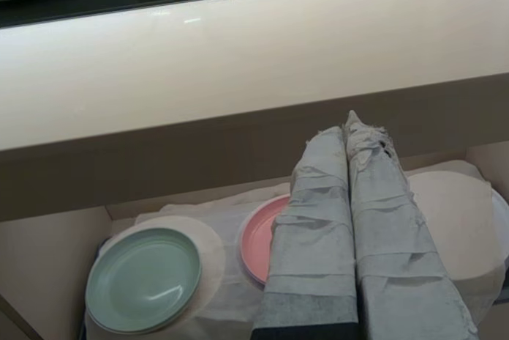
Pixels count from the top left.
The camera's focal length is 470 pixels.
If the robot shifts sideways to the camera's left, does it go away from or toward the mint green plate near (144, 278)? toward
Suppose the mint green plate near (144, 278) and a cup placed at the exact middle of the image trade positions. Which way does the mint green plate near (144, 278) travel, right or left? right
